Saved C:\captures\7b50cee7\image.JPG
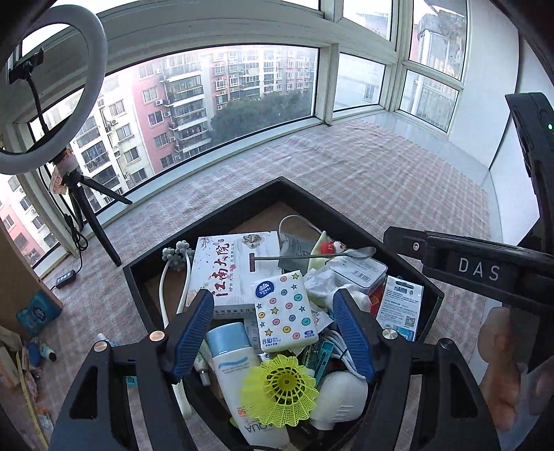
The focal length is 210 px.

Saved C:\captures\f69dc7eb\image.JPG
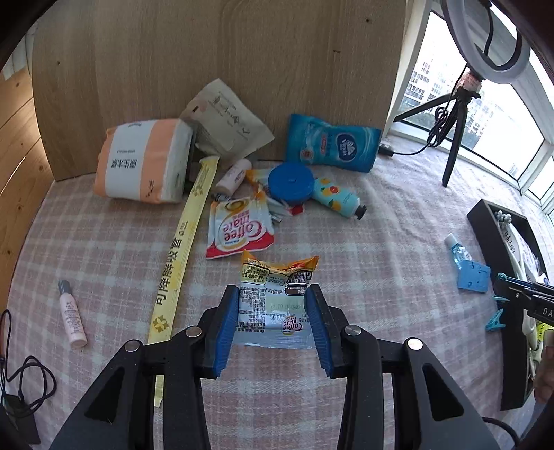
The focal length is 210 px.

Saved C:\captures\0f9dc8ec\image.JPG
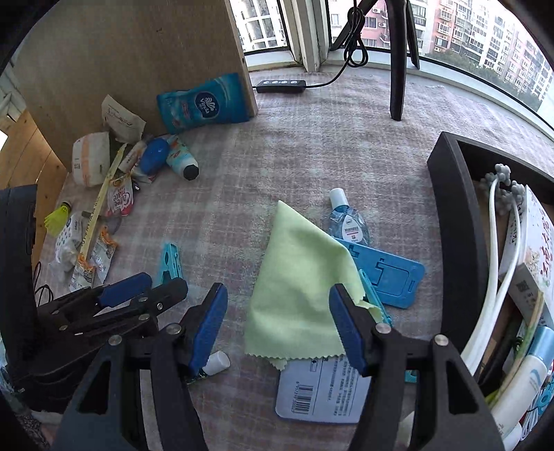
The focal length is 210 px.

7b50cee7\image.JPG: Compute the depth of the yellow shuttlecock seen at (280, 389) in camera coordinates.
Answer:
~13 cm
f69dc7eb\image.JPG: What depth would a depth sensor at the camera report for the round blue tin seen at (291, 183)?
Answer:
~22 cm
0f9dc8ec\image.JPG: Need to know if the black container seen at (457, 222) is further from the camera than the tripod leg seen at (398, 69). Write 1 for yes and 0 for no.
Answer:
0
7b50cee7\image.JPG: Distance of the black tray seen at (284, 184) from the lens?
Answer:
~38 cm
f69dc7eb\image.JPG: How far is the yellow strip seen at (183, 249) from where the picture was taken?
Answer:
~17 cm
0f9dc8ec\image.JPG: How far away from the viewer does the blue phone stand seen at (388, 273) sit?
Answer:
~13 cm
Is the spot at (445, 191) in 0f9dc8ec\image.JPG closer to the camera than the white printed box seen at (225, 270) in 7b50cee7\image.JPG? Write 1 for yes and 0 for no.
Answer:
1
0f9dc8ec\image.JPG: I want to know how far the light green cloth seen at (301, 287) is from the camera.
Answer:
~13 cm
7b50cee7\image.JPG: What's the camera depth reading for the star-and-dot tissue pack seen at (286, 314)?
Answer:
~18 cm
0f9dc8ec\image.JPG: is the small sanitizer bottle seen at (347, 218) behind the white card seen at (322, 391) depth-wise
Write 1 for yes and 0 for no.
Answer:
1
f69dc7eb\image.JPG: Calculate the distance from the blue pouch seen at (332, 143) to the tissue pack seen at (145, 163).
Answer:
~21 cm
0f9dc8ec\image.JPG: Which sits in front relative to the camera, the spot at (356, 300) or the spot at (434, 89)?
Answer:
the spot at (356, 300)
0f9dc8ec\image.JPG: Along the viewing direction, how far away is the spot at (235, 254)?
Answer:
~18 cm
